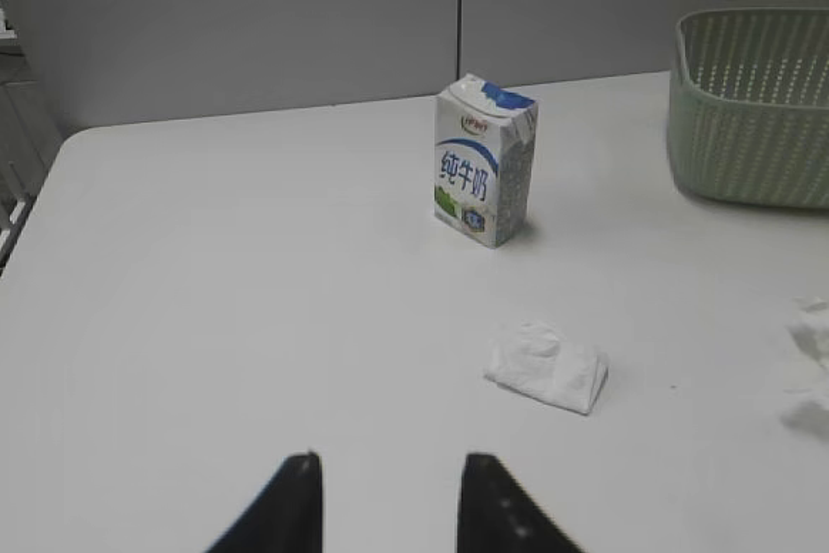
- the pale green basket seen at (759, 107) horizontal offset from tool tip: 24.3 centimetres to the right
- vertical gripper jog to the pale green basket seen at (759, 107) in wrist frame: 3.6 centimetres up
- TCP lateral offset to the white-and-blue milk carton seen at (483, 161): 6.8 centimetres to the right
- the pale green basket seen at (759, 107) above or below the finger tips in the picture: above
